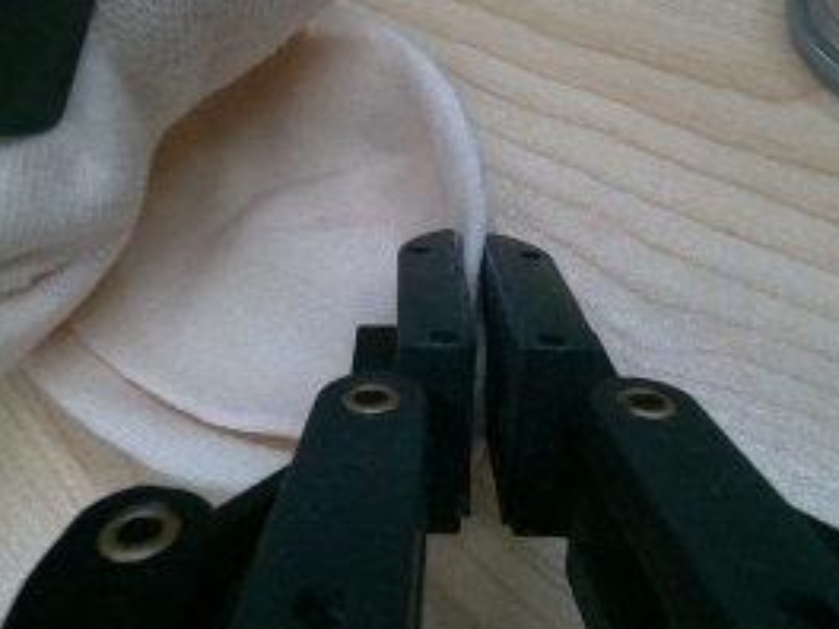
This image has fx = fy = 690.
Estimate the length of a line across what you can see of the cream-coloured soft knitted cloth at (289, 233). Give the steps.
True span: about 7.9 cm
Opposite edges: (97, 426), (443, 80)
Span in the image = sqrt((443 - 97)^2 + (426 - 80)^2) = 489 px
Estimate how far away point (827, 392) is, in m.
0.10
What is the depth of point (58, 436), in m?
0.11
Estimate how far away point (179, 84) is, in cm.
8.4
